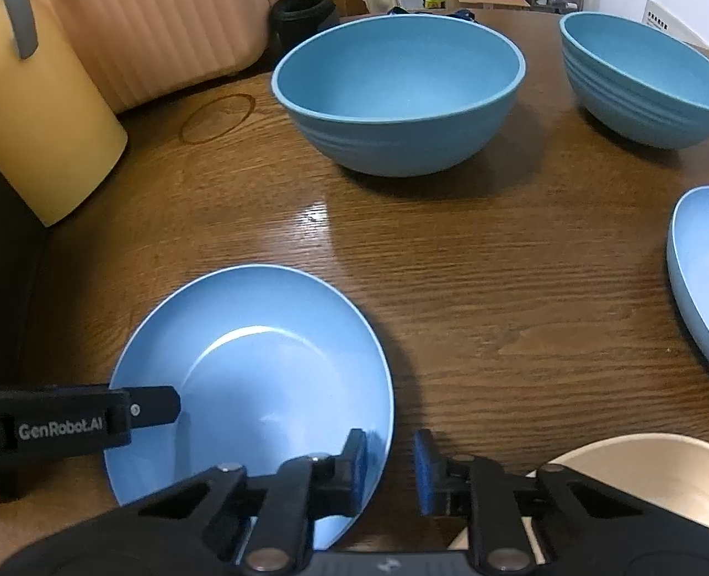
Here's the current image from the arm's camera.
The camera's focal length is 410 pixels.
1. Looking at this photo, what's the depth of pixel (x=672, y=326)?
It's 17.9 centimeters away.
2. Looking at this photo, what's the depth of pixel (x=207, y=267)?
It's 25.4 centimeters away.
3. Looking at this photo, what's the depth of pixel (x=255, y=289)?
It's 19.0 centimeters away.
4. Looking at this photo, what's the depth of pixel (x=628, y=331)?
It's 18.3 centimeters away.
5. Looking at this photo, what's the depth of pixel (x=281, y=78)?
It's 23.3 centimeters away.
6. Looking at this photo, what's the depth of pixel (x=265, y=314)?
It's 19.1 centimeters away.
